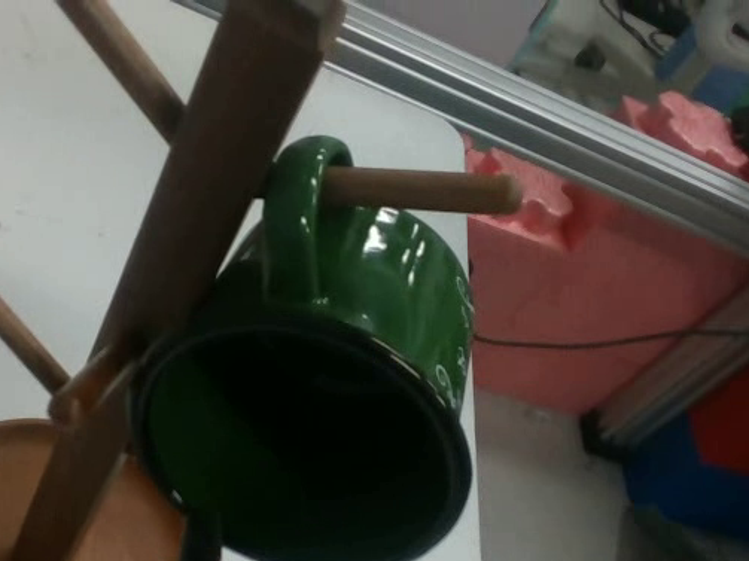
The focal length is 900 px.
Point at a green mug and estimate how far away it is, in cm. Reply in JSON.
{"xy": [295, 417], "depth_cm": 29.1}
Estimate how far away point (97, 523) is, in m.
0.45
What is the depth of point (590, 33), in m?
2.46
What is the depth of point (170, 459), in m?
0.26
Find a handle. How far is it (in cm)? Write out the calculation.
Position in the image: (295, 182)
Opposite edges: (277, 301), (318, 137)
Size in the image = sqrt((318 - 277)^2 + (301 - 137)^2) = 169 px
Real size: about 4.3 cm
Distance from the camera = focal length * real size / size in the image = 900 * 4.3 / 169 = 22.9 cm
